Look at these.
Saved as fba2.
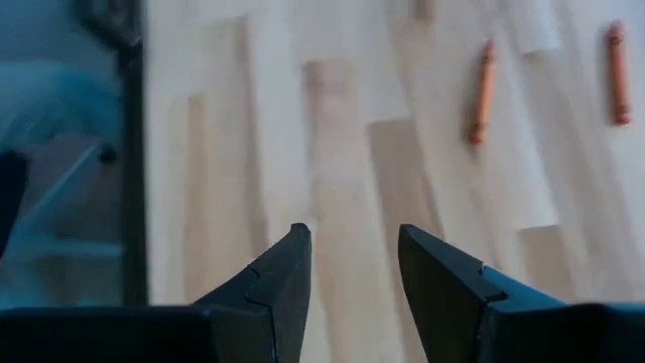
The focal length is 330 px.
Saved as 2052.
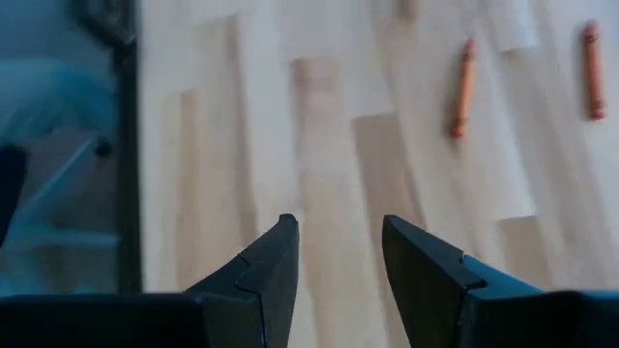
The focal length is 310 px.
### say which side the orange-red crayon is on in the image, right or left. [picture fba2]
Right.

